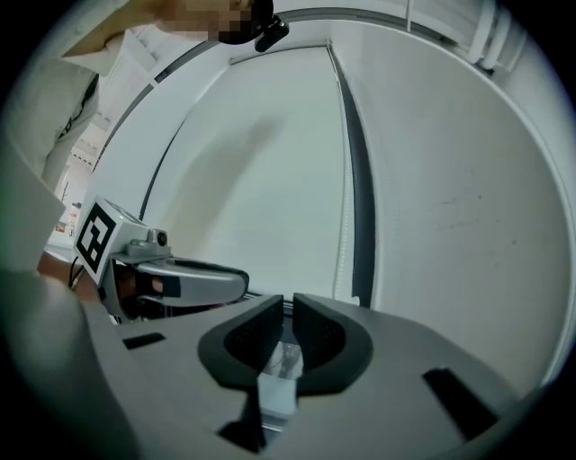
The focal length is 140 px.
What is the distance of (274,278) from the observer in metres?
0.229

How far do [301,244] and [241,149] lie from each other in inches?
11.61

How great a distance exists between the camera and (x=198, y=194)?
31.6 centimetres

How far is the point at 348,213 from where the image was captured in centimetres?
23.2

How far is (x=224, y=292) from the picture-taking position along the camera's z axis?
0.359 feet

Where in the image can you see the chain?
(345, 225)

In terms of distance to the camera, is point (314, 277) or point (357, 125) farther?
point (357, 125)

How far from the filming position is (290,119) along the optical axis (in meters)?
0.325

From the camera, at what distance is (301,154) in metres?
0.283

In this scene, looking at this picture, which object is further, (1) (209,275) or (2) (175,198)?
(2) (175,198)

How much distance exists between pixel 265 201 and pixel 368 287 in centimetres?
24.3

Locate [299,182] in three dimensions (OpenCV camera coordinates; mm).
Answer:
(22, -90, 266)

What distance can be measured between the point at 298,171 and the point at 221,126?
0.362 meters

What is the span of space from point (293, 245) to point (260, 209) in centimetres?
9.9

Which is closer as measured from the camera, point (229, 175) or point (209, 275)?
point (209, 275)

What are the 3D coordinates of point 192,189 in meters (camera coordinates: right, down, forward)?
(-0.270, -0.107, 0.328)

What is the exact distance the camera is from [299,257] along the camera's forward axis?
230mm

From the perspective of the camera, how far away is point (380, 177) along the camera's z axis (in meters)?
0.202
